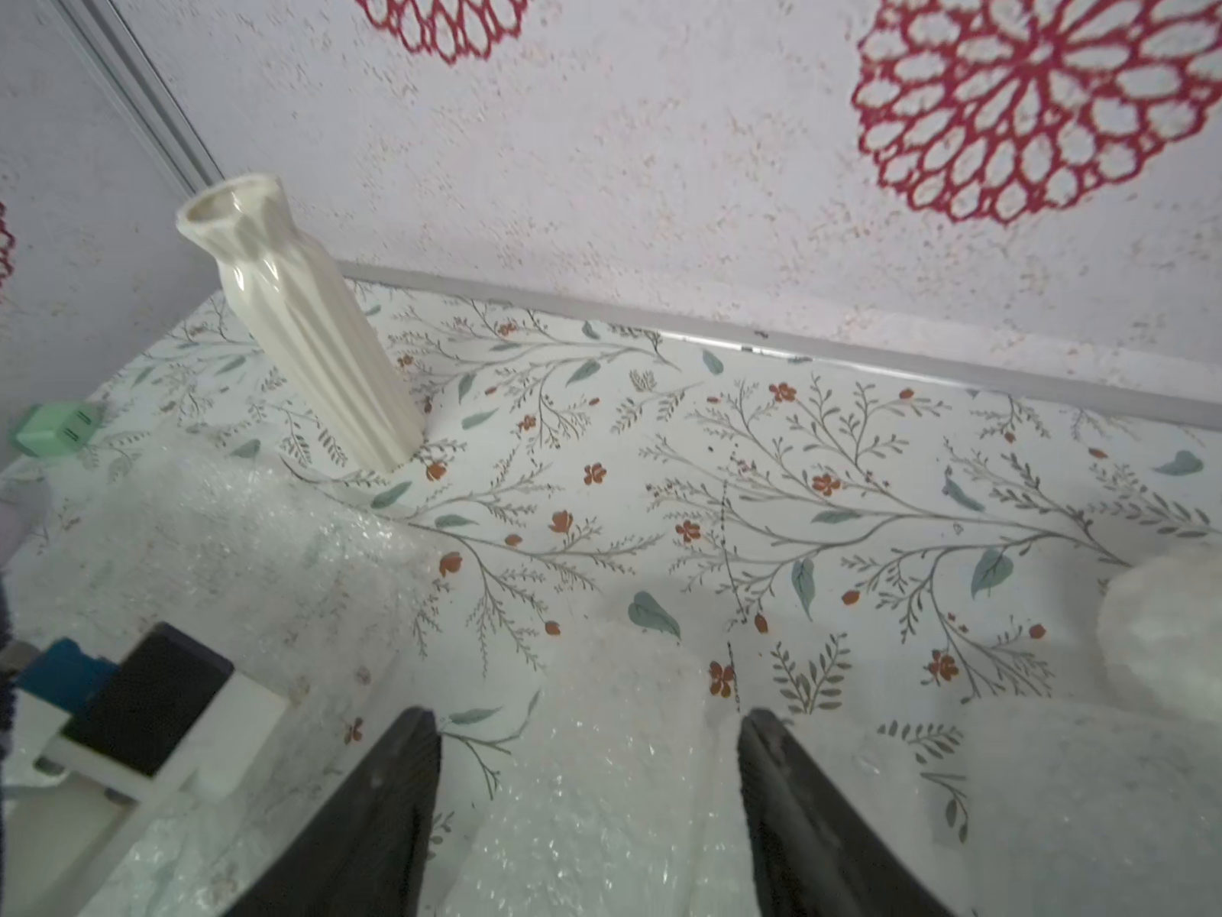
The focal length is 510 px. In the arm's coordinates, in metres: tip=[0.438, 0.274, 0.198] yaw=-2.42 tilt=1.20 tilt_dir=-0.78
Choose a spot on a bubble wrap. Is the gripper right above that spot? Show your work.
Bubble wrap: pixel (1124, 816)
Spot straight below the gripper: (655, 857)
Offset right in the image ~ 0.160 m
Offset up in the image ~ 0.005 m
Image right, in the arm's axes = (cos(yaw), sin(yaw)) = (cos(-2.42), sin(-2.42)) = (-0.751, -0.661)
Image up, in the arm's axes = (-sin(yaw), cos(yaw)) = (0.661, -0.751)
Move = offset right * image right + offset up * image up = 0.160 * (-0.751, -0.661) + 0.005 * (0.661, -0.751) = (-0.117, -0.110) m
New position = tip + move = (0.438, 0.274) + (-0.117, -0.110) = (0.321, 0.164) m
Length of the move = sqrt((-0.117)**2 + (-0.110)**2) = 0.161 m
Lined up (within 0.02 m)? 0.161 >= 0.02, so no
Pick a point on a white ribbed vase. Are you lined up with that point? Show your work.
White ribbed vase: pixel (289, 294)
Spot straight below the gripper: (655, 857)
Offset right in the image ~ -0.167 m
Offset up in the image ~ 0.212 m
Image right, in the arm's axes = (cos(yaw), sin(yaw)) = (cos(-2.42), sin(-2.42)) = (-0.751, -0.661)
Image up, in the arm's axes = (-sin(yaw), cos(yaw)) = (0.661, -0.751)
Move = offset right * image right + offset up * image up = -0.167 * (-0.751, -0.661) + 0.212 * (0.661, -0.751) = (0.266, -0.049) m
New position = tip + move = (0.438, 0.274) + (0.266, -0.049) = (0.704, 0.225) m
Length of the move = sqrt(0.266**2 + (-0.049)**2) = 0.270 m
Lined up (within 0.02 m)? 0.270 >= 0.02, so no
